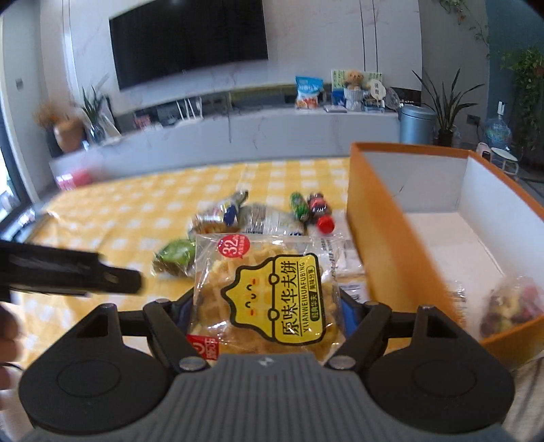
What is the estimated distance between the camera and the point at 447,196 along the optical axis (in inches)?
13.04

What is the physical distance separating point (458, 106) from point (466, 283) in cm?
169.2

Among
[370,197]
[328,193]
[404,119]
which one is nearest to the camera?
[370,197]

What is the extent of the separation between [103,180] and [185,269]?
208.0 cm

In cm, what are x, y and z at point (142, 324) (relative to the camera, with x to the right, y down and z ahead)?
(-4.6, 3.5, 8.1)

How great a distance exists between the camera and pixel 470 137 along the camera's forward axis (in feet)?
5.084

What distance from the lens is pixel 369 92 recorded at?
1452 millimetres

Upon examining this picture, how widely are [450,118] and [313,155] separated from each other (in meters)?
1.077

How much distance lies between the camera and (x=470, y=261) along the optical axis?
260 mm

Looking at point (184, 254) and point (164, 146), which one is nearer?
point (184, 254)

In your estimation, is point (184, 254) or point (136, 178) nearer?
point (184, 254)

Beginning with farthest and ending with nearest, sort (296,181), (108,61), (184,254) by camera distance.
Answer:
(108,61) > (296,181) > (184,254)

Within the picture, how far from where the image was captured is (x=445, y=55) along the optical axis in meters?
1.227

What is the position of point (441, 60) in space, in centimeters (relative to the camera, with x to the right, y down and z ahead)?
(127.5, -125.5, 126.0)

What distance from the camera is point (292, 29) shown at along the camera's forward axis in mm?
1320

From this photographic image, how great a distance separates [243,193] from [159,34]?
69.36 inches

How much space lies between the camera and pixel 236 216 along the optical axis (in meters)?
0.322

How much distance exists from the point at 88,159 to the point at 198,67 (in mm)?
1210

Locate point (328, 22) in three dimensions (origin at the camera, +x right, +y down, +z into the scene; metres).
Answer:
(0.397, -1.380, 1.262)

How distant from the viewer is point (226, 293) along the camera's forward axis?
0.114 m

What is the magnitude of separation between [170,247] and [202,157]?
1.502m

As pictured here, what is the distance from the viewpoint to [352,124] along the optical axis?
145.6 cm

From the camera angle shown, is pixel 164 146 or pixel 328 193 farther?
pixel 164 146
